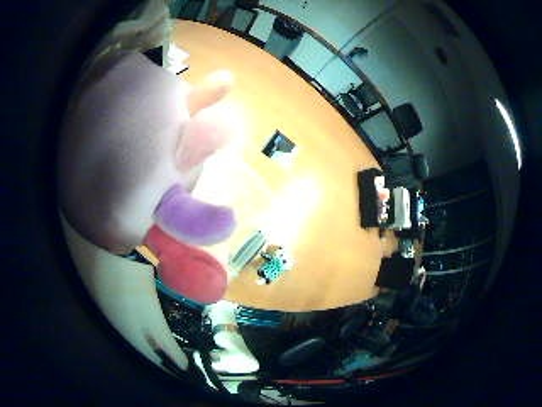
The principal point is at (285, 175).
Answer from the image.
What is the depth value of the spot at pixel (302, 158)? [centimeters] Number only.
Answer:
66
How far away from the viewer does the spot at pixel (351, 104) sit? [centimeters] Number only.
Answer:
188
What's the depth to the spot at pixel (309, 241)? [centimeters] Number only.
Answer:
55
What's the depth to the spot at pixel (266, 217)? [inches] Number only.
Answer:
14
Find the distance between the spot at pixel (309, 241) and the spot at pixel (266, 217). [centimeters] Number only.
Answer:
33
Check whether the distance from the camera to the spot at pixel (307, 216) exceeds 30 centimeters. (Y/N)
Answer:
Y
